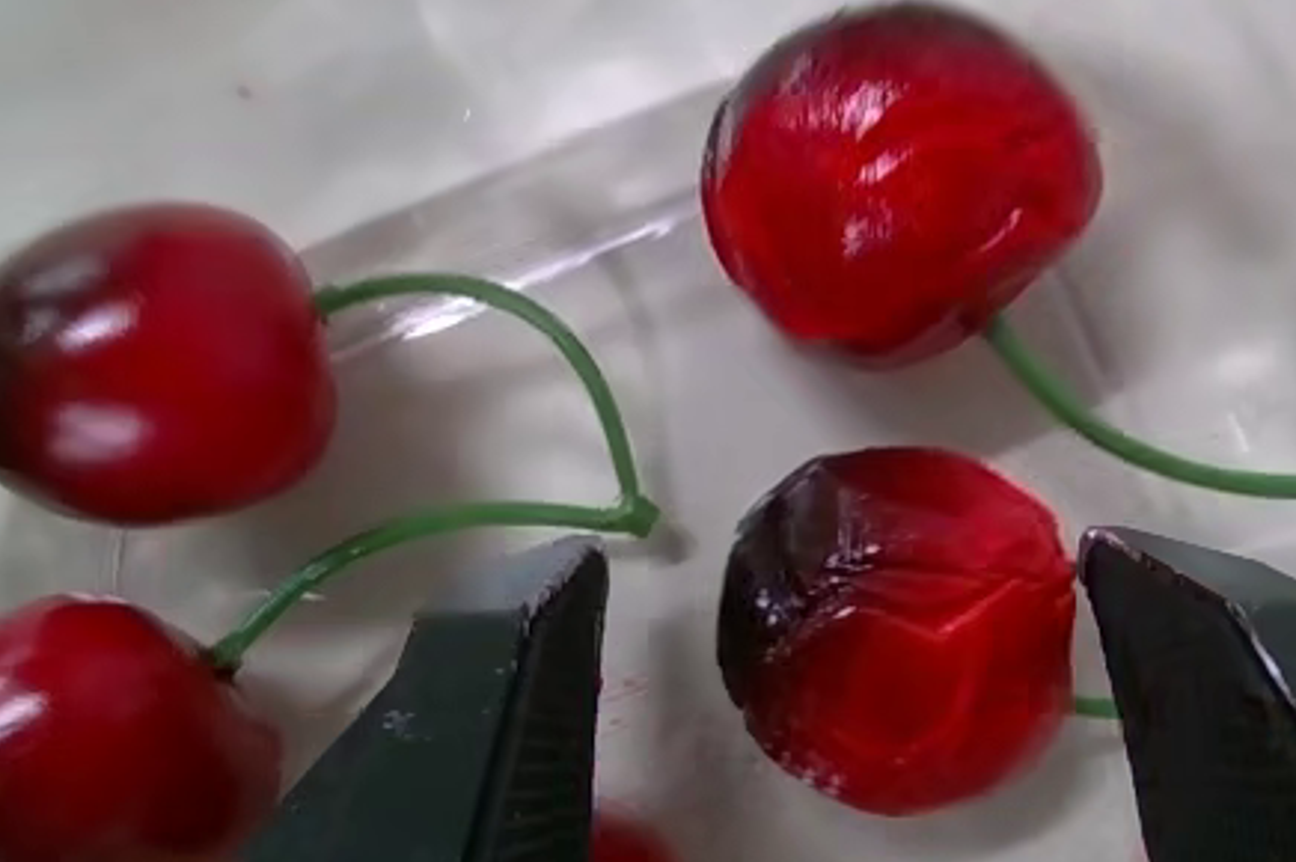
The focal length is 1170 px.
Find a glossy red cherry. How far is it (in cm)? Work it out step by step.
Pixel: (138, 364)
Opposite edges: (108, 216), (166, 519)
Size in pixels = √((166 - 108)² + (519 - 216)²) = 309 px
Real size ≈ 2.5 cm
Distance from the camera = focal length × real size / size in pixels = 1170 × 2.5 / 309 = 9.5 cm
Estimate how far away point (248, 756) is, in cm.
10.0
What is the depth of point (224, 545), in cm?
11.3
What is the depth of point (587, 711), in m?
0.110
